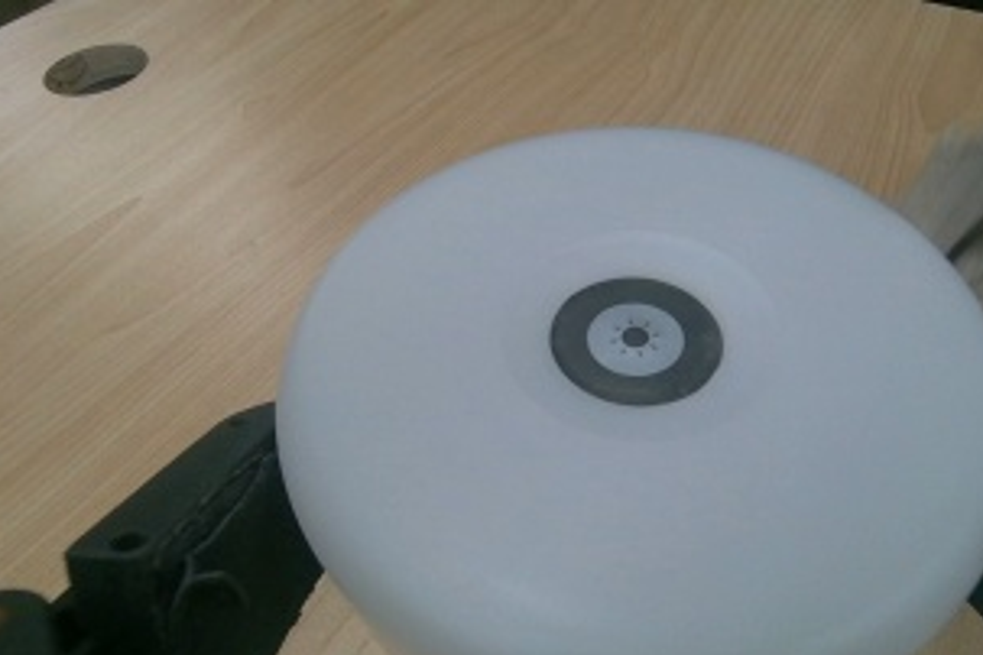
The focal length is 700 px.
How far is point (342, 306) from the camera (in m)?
0.072
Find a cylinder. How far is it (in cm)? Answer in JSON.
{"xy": [640, 471], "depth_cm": 6.0}
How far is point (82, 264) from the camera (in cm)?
26.4
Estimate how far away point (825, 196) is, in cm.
7.9
